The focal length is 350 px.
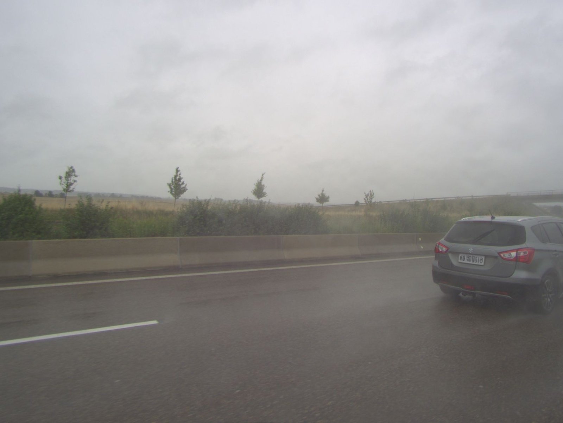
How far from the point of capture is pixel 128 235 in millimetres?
9160

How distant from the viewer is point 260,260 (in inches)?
438

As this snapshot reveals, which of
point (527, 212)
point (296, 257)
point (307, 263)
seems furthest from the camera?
point (527, 212)

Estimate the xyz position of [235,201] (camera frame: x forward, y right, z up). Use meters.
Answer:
(11.90, -1.58, 0.34)

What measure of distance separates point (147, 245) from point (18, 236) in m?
2.93

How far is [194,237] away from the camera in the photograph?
10.1m

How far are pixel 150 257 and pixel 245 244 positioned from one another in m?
2.97

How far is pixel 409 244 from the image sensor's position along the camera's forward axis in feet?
16.0

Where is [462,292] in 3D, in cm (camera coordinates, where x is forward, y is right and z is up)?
(445, 226, -97)

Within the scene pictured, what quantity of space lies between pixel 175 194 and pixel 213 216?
2526 cm

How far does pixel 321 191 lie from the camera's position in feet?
151

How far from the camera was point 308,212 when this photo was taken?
501 inches

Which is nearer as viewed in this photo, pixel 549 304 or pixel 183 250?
pixel 549 304

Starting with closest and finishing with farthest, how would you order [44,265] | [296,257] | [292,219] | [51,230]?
[44,265] < [51,230] < [296,257] < [292,219]

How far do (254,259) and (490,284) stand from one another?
24.3 feet

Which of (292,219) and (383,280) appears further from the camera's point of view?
(292,219)

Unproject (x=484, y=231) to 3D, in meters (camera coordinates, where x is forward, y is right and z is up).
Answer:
(4.49, 2.56, -0.24)

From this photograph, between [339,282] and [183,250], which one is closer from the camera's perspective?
[339,282]

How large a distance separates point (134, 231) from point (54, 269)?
2196 millimetres

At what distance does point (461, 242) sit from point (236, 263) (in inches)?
284

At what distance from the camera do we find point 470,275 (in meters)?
4.47

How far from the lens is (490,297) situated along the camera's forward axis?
449cm

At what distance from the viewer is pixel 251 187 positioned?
4040 centimetres
